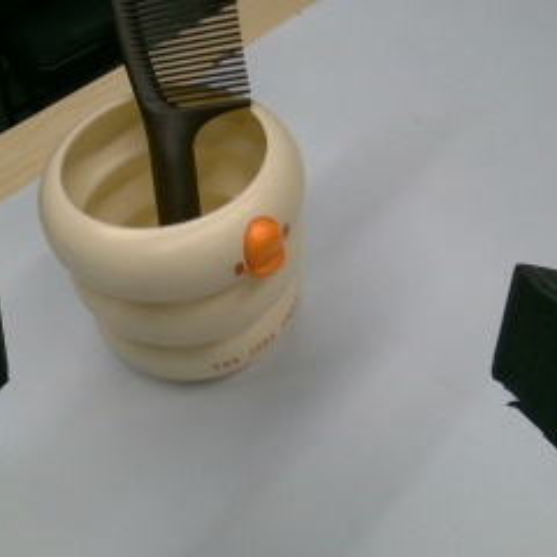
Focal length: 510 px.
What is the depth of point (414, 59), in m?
0.37
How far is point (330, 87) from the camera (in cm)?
35.6
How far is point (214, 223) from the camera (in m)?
0.16
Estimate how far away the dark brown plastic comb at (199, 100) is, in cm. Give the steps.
Actual size ≈ 4.2 cm
Opposite edges: (143, 112), (248, 91)
Size in pixels = √((248 - 143)² + (112 - 91)²) = 107 px
Distance from the camera = focal length · actual size / size in pixels = 510 · 4.2 / 107 = 20.0 cm
